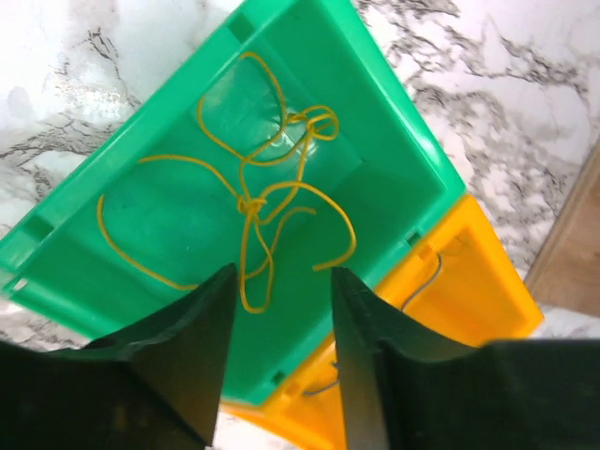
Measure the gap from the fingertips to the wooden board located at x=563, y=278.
About 31.0 cm.

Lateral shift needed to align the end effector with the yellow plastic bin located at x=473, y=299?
12.5 cm right.

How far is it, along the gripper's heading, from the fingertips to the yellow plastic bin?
About 4.4 cm.

